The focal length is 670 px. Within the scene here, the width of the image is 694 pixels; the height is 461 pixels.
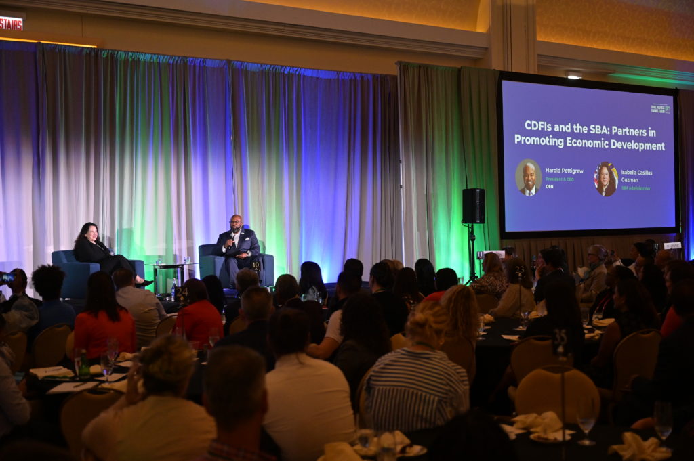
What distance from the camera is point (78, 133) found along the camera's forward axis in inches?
347

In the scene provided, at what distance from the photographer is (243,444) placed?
1736 millimetres

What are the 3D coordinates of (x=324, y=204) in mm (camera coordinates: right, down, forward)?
(-354, -402, 10516)

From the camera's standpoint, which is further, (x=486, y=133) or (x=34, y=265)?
(x=486, y=133)

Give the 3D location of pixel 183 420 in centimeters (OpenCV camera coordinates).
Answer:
(-49, 58, 204)

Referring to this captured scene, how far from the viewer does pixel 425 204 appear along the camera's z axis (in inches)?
428

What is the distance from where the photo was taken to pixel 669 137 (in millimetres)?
13180

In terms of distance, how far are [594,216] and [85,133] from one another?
8629 mm

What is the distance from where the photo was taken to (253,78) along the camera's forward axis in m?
9.91

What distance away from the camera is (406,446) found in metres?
2.33

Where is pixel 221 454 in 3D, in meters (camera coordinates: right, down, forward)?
(-0.31, 0.55, 1.66)

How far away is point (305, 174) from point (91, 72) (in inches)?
132

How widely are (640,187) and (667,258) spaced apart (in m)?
5.54

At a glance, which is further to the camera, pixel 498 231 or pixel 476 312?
pixel 498 231

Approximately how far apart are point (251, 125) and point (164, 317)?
507 centimetres

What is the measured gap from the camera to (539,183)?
38.4 feet

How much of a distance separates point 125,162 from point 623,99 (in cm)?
901

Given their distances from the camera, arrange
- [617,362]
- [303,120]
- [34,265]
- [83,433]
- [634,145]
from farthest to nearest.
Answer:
[634,145]
[303,120]
[34,265]
[617,362]
[83,433]

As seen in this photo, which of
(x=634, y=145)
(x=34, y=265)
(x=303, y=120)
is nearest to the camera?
(x=34, y=265)

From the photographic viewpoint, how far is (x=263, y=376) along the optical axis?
6.04 ft

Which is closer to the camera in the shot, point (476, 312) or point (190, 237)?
point (476, 312)

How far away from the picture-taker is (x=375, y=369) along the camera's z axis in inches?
105

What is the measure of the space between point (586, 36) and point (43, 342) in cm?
1140
